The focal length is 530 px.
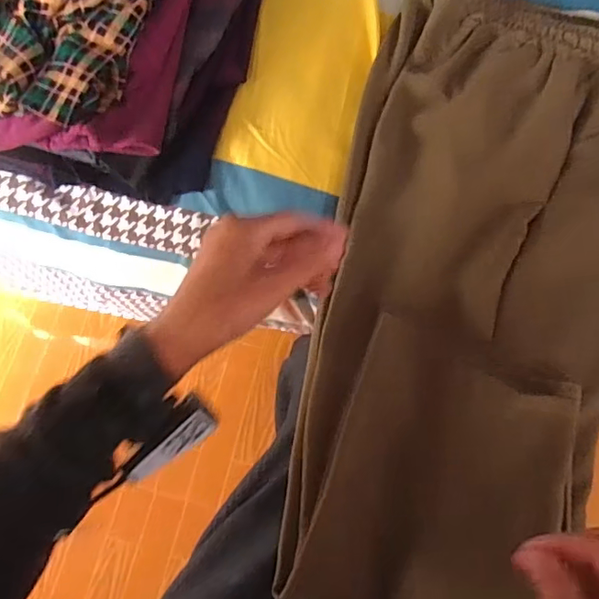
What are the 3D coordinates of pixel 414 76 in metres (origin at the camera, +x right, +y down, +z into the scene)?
(0.120, -0.234, 0.543)

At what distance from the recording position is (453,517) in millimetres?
444

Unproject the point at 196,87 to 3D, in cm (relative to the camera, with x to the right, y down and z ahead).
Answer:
(-10.1, -21.1, 51.9)

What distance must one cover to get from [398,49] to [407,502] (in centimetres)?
44.2

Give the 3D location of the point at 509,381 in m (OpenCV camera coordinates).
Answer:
(0.180, 0.069, 0.459)

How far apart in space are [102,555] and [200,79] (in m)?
0.827

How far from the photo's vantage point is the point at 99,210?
1.861 ft

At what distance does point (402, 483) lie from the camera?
0.453m

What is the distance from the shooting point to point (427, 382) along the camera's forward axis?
0.468 meters

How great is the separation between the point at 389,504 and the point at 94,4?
0.517 m

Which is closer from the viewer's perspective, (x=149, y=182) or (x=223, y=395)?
(x=149, y=182)

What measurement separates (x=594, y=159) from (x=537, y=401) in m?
0.254

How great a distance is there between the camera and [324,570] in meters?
0.427

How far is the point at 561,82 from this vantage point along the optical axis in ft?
1.760

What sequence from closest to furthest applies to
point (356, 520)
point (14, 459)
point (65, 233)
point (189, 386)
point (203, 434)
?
1. point (14, 459)
2. point (203, 434)
3. point (356, 520)
4. point (65, 233)
5. point (189, 386)

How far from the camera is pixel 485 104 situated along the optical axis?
1.766 feet

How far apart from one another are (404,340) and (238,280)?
0.196m

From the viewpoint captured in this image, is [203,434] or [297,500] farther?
[297,500]

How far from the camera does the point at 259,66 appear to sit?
1.799 ft

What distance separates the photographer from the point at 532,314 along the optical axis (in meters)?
0.498

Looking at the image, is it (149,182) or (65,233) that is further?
(65,233)

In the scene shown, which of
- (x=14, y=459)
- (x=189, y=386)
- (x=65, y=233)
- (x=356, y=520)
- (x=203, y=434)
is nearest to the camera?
(x=14, y=459)

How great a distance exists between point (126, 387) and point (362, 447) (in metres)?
0.215
